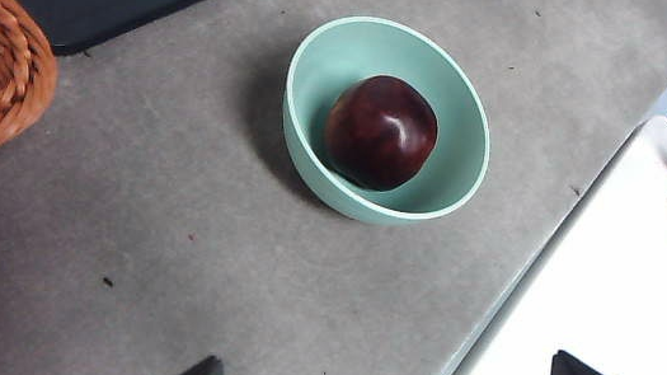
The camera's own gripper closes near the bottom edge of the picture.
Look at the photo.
Is the wicker basket at pixel (x=14, y=61) less than 8 centimetres away from the gripper tips or not?
A. Yes
B. No
-> B. No
Is the dark maroon plum at pixel (x=381, y=122) less than 9 centimetres away from the gripper tips or not?
A. No
B. Yes
-> A. No
Is the bowl at pixel (x=352, y=48) less than 50 centimetres away from the gripper tips or not?
A. Yes
B. No
-> A. Yes
